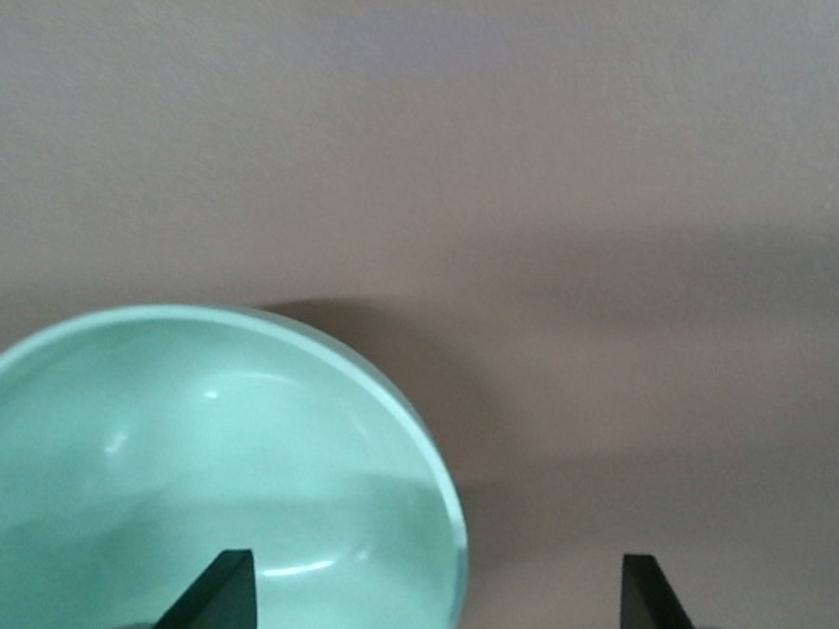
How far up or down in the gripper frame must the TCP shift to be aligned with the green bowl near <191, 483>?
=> Nudge it 0.3 in up.
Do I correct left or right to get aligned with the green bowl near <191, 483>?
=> Left, judging by the image.
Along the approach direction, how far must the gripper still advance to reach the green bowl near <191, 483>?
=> Around 1.6 in forward.
